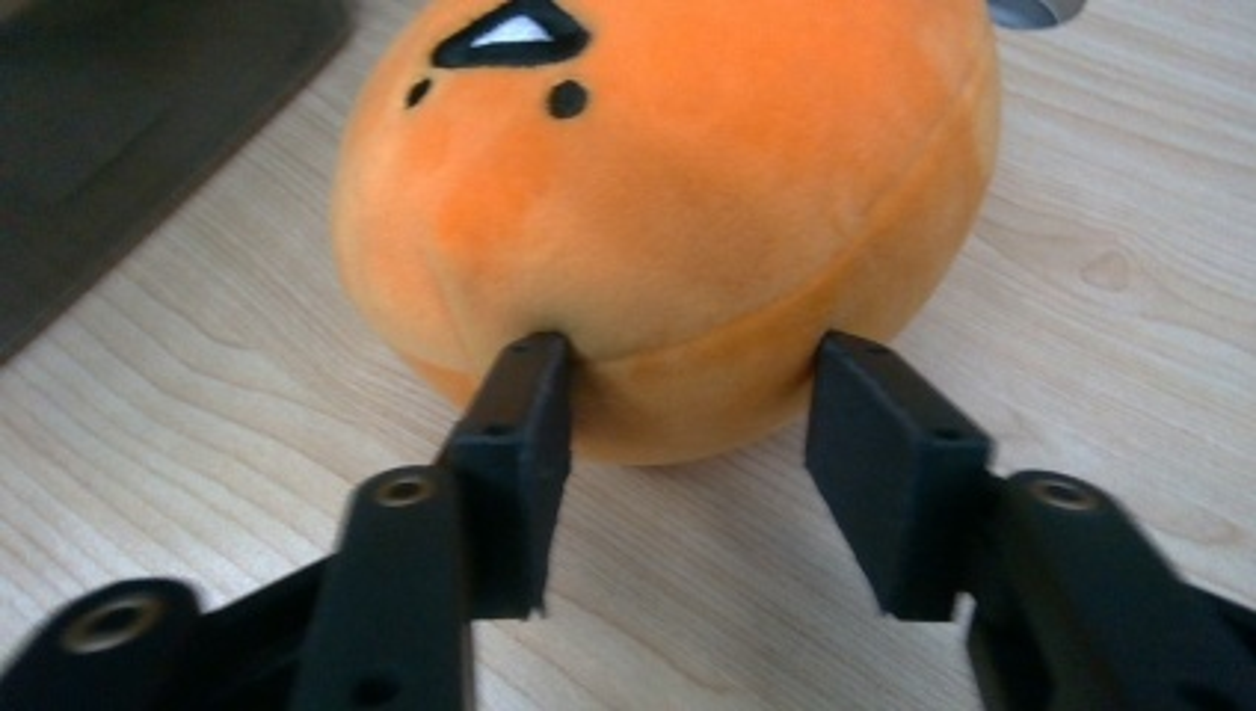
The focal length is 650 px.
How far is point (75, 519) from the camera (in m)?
0.16
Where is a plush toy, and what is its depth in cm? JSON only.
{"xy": [667, 179], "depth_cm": 8.6}
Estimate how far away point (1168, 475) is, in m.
0.16
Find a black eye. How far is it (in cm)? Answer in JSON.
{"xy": [525, 37], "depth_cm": 9.0}
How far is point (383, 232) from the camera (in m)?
0.09
